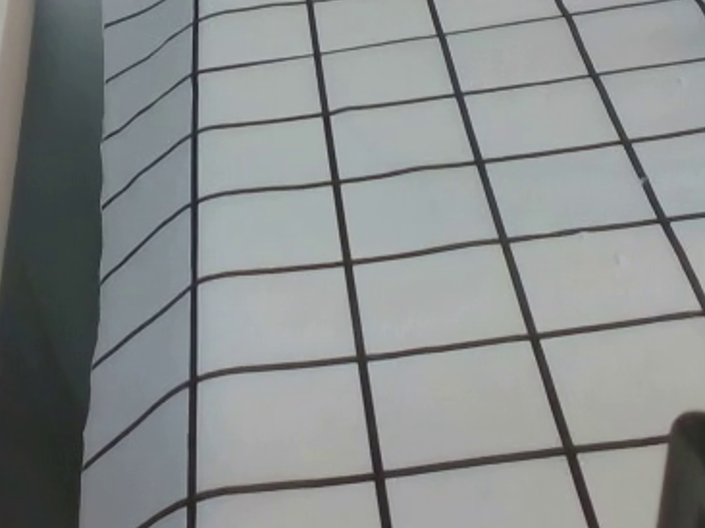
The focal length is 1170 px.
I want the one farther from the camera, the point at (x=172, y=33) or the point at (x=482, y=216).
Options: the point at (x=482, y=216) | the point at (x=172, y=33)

the point at (x=172, y=33)

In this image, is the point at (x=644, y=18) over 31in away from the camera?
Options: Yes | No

No

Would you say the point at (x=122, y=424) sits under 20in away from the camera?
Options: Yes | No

Yes

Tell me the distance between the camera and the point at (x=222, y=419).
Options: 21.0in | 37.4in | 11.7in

11.7in

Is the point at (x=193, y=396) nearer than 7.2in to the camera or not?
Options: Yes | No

No

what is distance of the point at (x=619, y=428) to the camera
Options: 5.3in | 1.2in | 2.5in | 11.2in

11.2in

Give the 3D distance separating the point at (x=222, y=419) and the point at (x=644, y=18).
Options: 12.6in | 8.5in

8.5in

